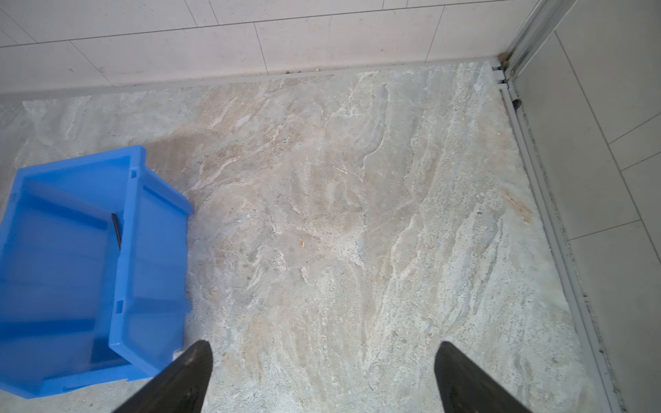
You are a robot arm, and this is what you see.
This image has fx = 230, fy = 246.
Q1. So how far is the spot at pixel (238,304) from the spot at pixel (439,324), in meters? Use a full sentence.
A1. A string stretched from the spot at pixel (238,304) to the spot at pixel (439,324) would measure 0.263 meters.

Q2. For the log: distance between the spot at pixel (412,16) and the spot at pixel (408,256), in meters? Use a full sentence.
A2. The spot at pixel (412,16) and the spot at pixel (408,256) sit about 0.367 meters from each other.

Q3. Of the spot at pixel (521,300) and the spot at pixel (412,16), which has the smaller depth? Use a full sentence.
A3. In this photo, of the spot at pixel (521,300) and the spot at pixel (412,16), the one closer to the camera is the spot at pixel (521,300).

Q4. Give me the range from the camera to the spot at pixel (439,324). Measure in meters. Use a full sentence.
A4. The distance from the camera to the spot at pixel (439,324) is 0.290 meters.

Q5. distance from camera to the spot at pixel (418,313), in meters? Use a full sentence.
A5. Looking through the camera, the spot at pixel (418,313) is about 0.295 meters away.

Q6. Does the spot at pixel (238,304) fall at a range of less than 0.6 meters from the camera?
A6. yes

Q7. how far away is the spot at pixel (418,313) from the spot at pixel (250,330)
Measure in meters. Use a full sentence.
A7. A string stretched from the spot at pixel (250,330) to the spot at pixel (418,313) would measure 0.219 meters.

Q8. Depth to the spot at pixel (250,330), please. Measure in meters. Use a full sentence.
A8. The z-distance from the camera to the spot at pixel (250,330) is 0.305 meters.

